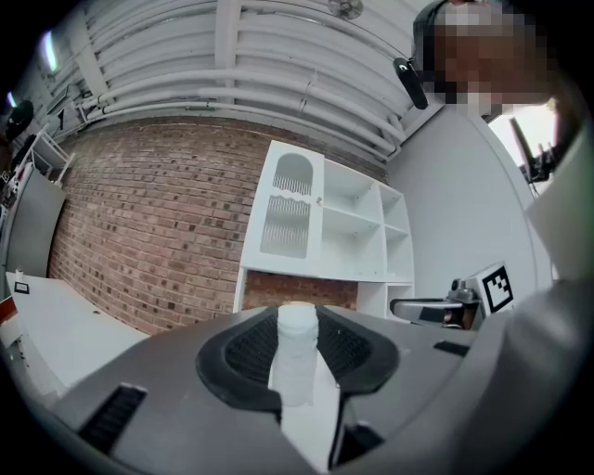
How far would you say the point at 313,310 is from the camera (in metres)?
0.099

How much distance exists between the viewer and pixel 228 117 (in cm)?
103.9

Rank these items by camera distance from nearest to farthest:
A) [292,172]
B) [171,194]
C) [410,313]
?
[410,313] → [292,172] → [171,194]

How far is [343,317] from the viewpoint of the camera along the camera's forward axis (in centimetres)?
7.6

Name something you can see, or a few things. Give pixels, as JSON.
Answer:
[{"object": "bottle", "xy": [299, 350]}]

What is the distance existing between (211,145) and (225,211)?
0.637 meters

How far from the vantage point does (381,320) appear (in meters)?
0.064

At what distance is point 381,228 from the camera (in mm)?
745

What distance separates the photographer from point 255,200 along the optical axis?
0.547 meters

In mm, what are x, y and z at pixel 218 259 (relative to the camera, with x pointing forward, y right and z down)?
(742, -445, 137)

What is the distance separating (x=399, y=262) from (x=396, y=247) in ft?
0.361

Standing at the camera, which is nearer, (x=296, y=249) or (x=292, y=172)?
(x=296, y=249)

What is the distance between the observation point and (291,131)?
1196mm

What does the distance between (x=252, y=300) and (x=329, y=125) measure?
155.8cm

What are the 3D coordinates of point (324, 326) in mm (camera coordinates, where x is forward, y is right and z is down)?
(87, 20, 63)

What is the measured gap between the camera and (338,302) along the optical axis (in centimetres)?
86.8

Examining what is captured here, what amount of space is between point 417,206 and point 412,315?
4.592 feet
